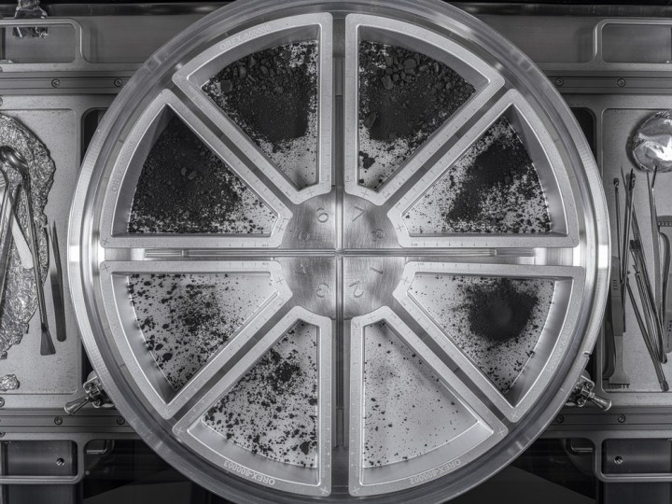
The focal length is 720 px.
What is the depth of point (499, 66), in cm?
53.7
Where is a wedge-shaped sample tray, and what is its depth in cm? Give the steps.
Location: (187, 319)
Opposite edges: (118, 347), (284, 280)
Apparent size = √((284 - 118)² + (347 - 280)²) = 179 px
Physical size ≈ 13.8 cm
Depth = focal length · physical size / apparent size = 720 · 13.8 / 179 = 55.5 cm
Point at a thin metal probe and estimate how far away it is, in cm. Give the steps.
Location: (648, 285)
Opposite edges: (633, 216), (666, 361)
Apparent size = √((666 - 633)² + (361 - 216)²) = 149 px
Physical size ≈ 12.3 cm
Depth = focal length · physical size / apparent size = 720 · 12.3 / 149 = 59.4 cm
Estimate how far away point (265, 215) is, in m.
0.556
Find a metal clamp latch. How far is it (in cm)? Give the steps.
Location: (90, 396)
Opposite edges: (66, 413), (102, 388)
Apparent size = √((102 - 66)² + (413 - 388)²) = 44 px
Physical size ≈ 3.3 cm
Depth = focal length · physical size / apparent size = 720 · 3.3 / 44 = 54.0 cm
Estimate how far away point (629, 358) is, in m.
0.594
